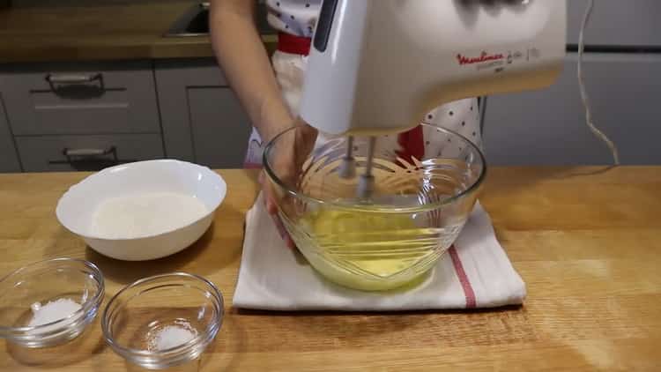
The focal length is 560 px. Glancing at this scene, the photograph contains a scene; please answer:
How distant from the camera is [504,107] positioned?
1.45 meters

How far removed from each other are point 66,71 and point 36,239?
99cm

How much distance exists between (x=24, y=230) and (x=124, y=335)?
269mm

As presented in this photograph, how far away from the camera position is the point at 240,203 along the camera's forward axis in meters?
0.78

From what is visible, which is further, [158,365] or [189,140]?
[189,140]

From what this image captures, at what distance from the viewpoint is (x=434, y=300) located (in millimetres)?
590

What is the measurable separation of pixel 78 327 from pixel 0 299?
118 mm

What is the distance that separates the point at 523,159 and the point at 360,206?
107 centimetres

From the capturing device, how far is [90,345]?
545mm

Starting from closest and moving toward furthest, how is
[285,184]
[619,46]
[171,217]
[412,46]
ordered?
[412,46] → [285,184] → [171,217] → [619,46]

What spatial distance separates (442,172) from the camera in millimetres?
718

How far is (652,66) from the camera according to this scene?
4.65 feet

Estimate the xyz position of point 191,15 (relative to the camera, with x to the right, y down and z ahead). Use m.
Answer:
(-0.44, -0.55, 1.78)

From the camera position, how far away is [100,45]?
58.1 inches

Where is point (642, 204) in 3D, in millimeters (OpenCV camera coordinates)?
(439, 27, 780)

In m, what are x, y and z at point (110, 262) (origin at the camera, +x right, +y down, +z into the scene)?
(-0.26, 0.09, 0.66)

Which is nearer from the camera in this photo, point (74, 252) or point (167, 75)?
point (74, 252)

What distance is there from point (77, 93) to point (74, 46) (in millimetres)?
155

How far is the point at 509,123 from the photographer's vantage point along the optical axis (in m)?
1.47

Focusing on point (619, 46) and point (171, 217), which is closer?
point (171, 217)

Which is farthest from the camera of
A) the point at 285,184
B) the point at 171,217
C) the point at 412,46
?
the point at 171,217

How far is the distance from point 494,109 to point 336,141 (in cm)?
86

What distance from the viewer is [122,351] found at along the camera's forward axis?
1.64 ft
